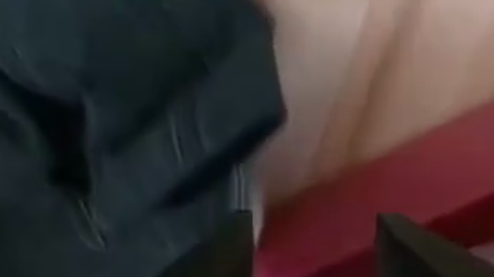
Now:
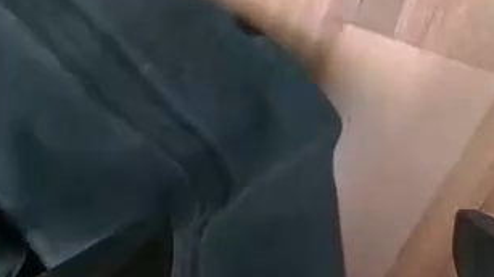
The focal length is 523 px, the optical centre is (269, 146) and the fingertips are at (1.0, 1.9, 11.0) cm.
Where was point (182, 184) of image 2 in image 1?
[184, 70]
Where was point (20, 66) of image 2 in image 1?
out of view
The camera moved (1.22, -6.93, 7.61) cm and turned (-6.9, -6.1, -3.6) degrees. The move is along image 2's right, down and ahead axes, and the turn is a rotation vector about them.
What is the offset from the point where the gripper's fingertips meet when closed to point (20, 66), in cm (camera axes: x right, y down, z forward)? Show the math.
In image 1: out of view, so can't triangulate
Depth by eye ≈ 11.5 cm
Right of the camera = (x − centre x) × depth / focal length = (20 − 269) × 11.5 / 523 = -5.5 cm
Down from the camera = (y − centre y) × depth / focal length = (66 − 146) × 11.5 / 523 = -1.8 cm
From the fingertips = (right, down, depth) − fingertips = (-5.5, -1.8, 11.5) − (1.0, 1.9, 11.0) = (-6.5, -3.7, 0.5) cm
Between the fingers? no
